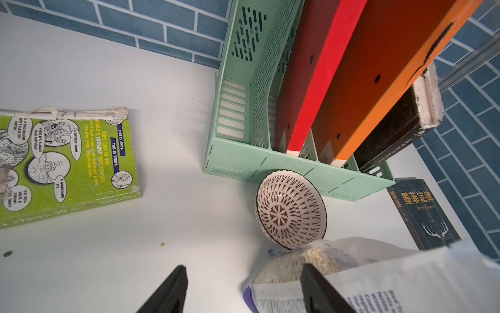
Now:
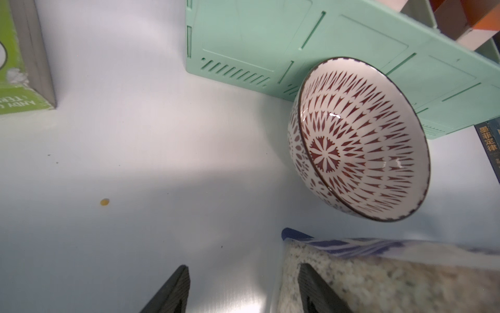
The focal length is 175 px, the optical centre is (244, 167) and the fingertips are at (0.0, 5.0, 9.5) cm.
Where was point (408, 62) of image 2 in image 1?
[312, 171]
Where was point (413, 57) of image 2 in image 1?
[313, 169]
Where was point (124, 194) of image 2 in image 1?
[171, 240]
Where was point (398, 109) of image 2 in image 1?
[312, 192]
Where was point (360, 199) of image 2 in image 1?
[296, 241]
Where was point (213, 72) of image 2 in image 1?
[217, 173]
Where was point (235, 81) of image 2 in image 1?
[229, 176]
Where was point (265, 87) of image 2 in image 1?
[244, 178]
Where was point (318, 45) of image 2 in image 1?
[267, 165]
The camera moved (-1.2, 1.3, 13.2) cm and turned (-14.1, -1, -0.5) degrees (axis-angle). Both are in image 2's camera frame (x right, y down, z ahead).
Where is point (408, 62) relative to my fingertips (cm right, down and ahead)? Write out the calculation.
Same point in image 1: (312, 171)
Lens distortion: small
Corrected for the turn = (312, 171) rotated by (14.1, 1, 0.5) degrees = (317, 128)
Shift in x = 317 − 408 = -91 px
Pixels from centre = 317 − 244 = 73 px
Depth = (focal length × move right − pixels from centre × move ahead) / shift = (175 × (-1.2) − 73 × 13.2) / (-91) = (-210 − 963.6) / (-91) = -1173.6 / (-91) = 12.9 cm
Right of the camera ≈ 12.1 cm
Down from the camera ≈ -7.2 cm
Offset = (right, down, depth) − fingertips = (12.1, -7.2, 12.9) − (0.0, 5.0, 9.5) = (12.1, -12.2, 3.4) cm
Between the fingers? no
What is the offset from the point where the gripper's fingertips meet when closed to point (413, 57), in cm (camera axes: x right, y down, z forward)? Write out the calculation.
Same point in image 1: (313, 169)
Lens distortion: small
Corrected for the turn = (313, 169) rotated by (14.1, 1, 0.5) degrees = (319, 126)
Shift in x = 319 − 413 = -94 px
Pixels from centre = 319 − 244 = 75 px
Depth = (focal length × move right − pixels from centre × move ahead) / shift = (175 × (-1.2) − 75 × 13.2) / (-94) = (-210 − 990) / (-94) = -1200 / (-94) = 12.8 cm
Right of the camera ≈ 12.3 cm
Down from the camera ≈ -7.5 cm
Offset = (right, down, depth) − fingertips = (12.3, -7.5, 12.8) − (0.0, 5.0, 9.5) = (12.3, -12.5, 3.3) cm
Between the fingers? no
